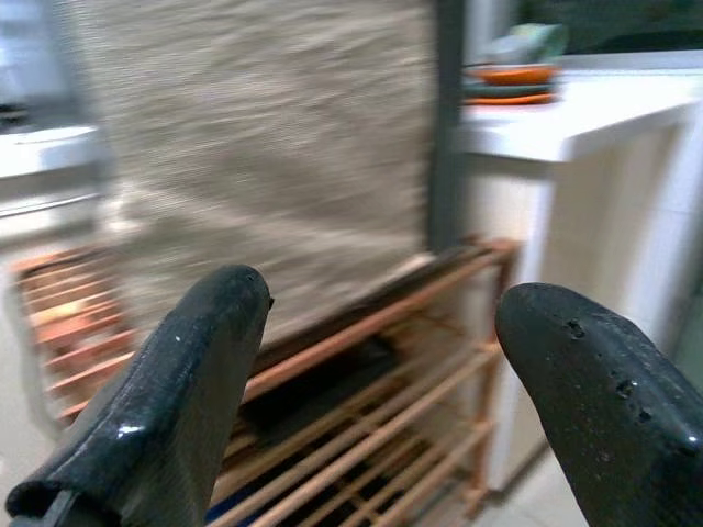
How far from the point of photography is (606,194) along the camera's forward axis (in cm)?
79.1

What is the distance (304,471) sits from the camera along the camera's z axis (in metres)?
0.531

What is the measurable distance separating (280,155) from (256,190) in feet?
0.111

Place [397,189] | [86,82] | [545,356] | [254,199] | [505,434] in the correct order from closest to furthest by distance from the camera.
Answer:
[545,356] < [86,82] < [254,199] < [397,189] < [505,434]

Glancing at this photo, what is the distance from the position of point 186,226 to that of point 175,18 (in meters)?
0.137

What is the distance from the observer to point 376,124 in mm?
412

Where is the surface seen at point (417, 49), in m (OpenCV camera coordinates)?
(0.061, -0.197, 0.420)

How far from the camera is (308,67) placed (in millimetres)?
346

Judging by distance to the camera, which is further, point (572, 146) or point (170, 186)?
point (572, 146)

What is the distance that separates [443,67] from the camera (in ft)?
1.469

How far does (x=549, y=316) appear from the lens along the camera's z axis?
0.264ft

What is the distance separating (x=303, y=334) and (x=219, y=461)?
359mm

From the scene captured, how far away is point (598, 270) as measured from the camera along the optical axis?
875 millimetres

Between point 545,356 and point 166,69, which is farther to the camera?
point 166,69

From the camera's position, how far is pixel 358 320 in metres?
0.482

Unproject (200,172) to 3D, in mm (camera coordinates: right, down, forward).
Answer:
(-109, -61, 318)

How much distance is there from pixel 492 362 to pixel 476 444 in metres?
0.167

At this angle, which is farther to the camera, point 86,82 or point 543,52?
point 543,52

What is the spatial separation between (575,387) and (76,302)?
0.593 m

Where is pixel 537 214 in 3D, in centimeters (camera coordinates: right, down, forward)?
(26.4, -6.2, 63.8)

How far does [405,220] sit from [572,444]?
42.4 cm

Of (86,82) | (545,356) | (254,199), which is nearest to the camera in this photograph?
(545,356)

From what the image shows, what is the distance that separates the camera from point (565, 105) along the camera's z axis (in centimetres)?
85.2
